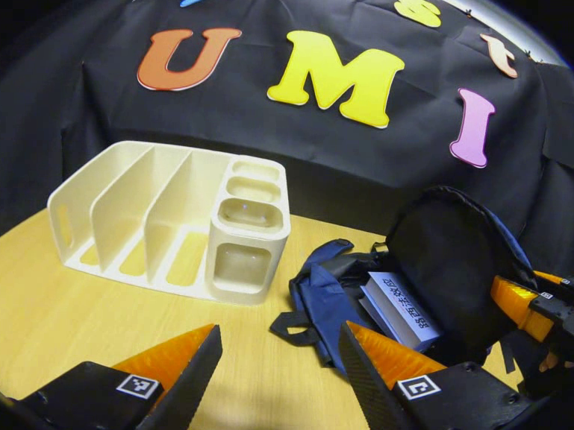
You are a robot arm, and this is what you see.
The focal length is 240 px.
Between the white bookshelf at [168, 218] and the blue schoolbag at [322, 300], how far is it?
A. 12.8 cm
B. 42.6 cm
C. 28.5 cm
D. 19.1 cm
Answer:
C. 28.5 cm
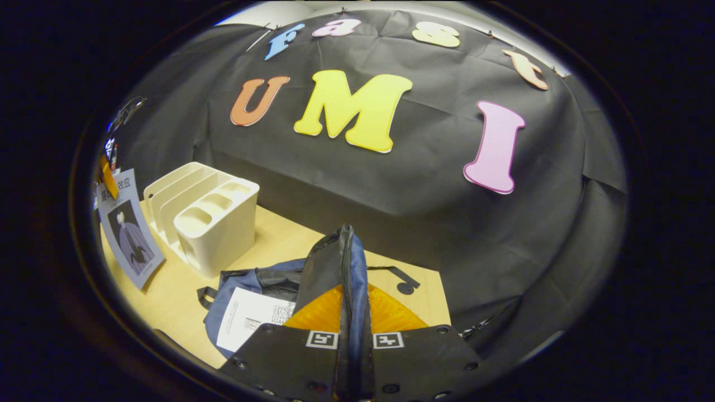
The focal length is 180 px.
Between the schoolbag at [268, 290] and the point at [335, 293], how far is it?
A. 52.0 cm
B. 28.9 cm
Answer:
B. 28.9 cm
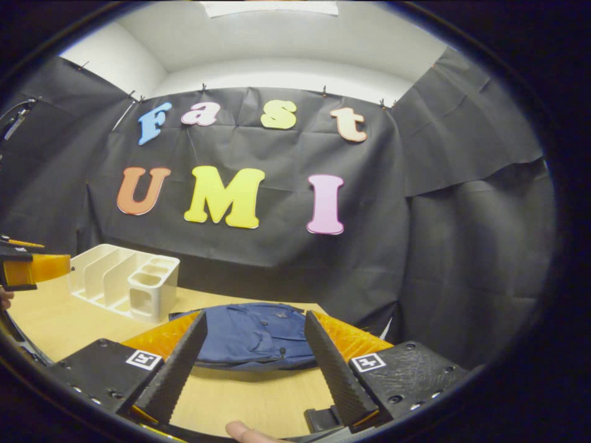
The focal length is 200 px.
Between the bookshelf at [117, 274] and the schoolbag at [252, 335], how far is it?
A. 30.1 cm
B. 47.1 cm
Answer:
B. 47.1 cm
